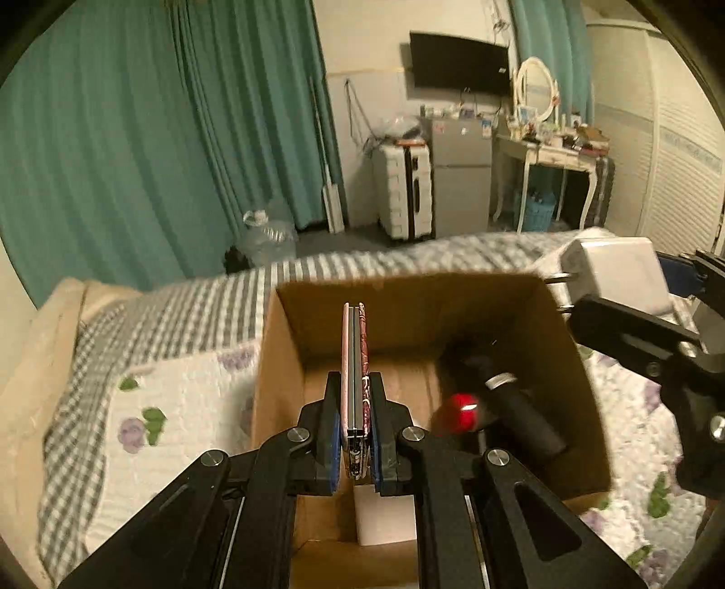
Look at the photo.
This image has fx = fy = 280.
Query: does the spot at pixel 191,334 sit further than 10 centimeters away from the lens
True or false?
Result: true
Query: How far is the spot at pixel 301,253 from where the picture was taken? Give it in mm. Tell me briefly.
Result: The spot at pixel 301,253 has a depth from the camera of 1880 millimeters.
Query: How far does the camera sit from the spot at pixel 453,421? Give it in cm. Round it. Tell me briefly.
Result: The range from the camera to the spot at pixel 453,421 is 21 centimeters.
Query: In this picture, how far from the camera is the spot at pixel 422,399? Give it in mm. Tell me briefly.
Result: Along the camera's viewing axis, the spot at pixel 422,399 is 239 millimeters out.
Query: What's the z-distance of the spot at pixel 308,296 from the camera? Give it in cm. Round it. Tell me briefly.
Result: The spot at pixel 308,296 has a depth from the camera of 19 centimeters.
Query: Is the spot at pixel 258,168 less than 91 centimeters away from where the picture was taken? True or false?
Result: false
